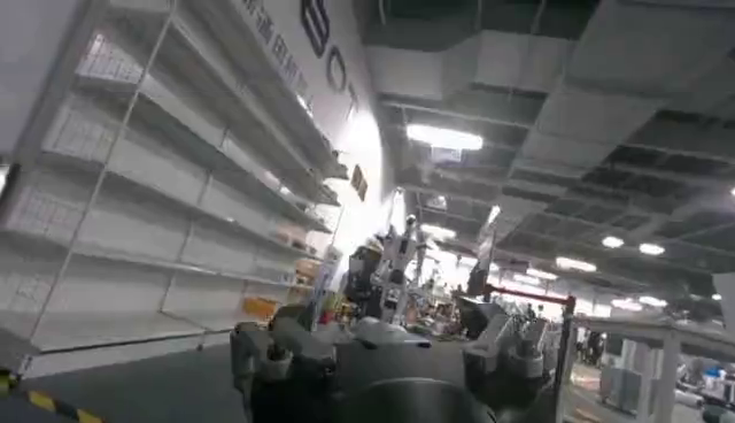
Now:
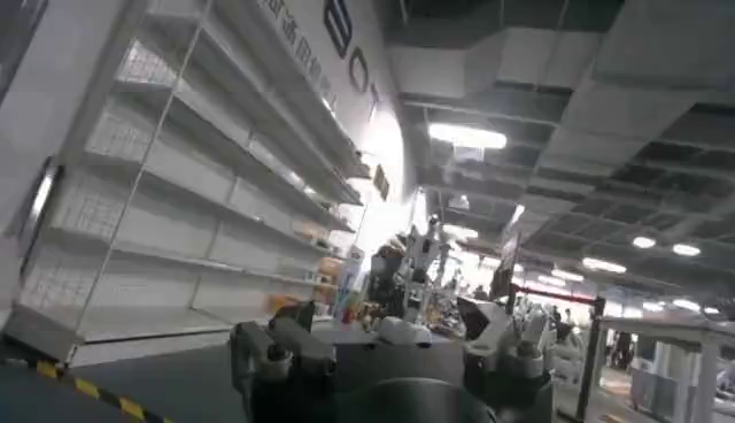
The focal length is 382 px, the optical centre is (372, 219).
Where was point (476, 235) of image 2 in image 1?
[453, 234]
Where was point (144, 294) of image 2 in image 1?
[109, 299]
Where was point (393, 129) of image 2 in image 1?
[371, 129]
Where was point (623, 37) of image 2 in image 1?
[593, 44]
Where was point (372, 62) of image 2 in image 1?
[350, 62]
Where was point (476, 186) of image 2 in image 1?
[453, 187]
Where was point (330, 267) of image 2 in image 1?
[306, 268]
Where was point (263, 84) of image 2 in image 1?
[237, 82]
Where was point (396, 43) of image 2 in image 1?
[374, 43]
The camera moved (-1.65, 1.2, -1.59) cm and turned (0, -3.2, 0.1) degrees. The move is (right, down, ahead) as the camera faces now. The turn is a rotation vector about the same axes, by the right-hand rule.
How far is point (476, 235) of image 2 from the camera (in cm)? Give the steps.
Same point in image 1: (453, 234)
Lens distortion: small
Without the rotation = (453, 234) rotated by (0, 3.2, -0.1) degrees = (476, 234)
Disparity in y = 234 - 235 = -1 px, too small to triangulate
Depth ~ 905.5 cm
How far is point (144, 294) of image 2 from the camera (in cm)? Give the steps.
Same point in image 1: (109, 299)
Lens distortion: small
Without the rotation = (109, 299) rotated by (0, 3.2, -0.1) degrees = (139, 297)
Disparity in x = 139 - 144 = -5 px, too small to triangulate
Depth ~ 203.4 cm
